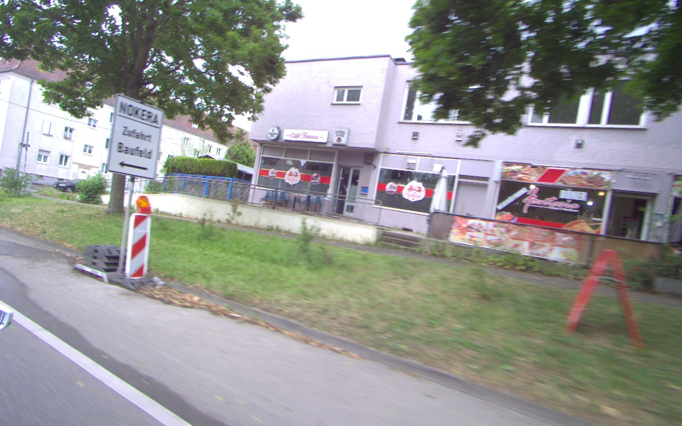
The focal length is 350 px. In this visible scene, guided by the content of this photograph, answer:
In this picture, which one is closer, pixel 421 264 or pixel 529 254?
pixel 421 264

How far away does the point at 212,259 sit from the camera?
696 cm

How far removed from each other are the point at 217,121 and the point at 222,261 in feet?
29.7

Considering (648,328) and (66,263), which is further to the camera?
(66,263)

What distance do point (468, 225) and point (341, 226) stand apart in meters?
4.22

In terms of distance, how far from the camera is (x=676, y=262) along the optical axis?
310 inches

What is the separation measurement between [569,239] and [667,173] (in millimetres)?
4981

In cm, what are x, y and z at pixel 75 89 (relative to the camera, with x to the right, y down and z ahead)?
(-931, -446, 1222)

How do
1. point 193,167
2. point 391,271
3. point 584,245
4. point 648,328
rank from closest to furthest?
point 648,328 → point 391,271 → point 584,245 → point 193,167

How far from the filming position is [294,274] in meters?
6.27

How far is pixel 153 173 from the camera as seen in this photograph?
20.7 ft

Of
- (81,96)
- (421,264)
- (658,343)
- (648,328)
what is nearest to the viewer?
(658,343)

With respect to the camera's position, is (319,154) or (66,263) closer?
(66,263)

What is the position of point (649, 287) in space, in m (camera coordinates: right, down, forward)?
(7.25, 1.47, 8.29)

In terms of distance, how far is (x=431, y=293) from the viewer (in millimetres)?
5659

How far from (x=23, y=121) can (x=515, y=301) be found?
45.7 meters

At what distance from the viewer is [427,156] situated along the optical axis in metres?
14.7

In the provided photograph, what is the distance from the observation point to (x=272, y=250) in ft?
24.7

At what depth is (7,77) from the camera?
3361cm

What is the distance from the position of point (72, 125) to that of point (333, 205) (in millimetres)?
36541

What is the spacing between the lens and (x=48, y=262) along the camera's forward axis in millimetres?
6778

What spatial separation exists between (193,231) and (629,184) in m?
13.7

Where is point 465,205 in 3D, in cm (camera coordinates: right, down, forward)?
(494, -68, 1407)
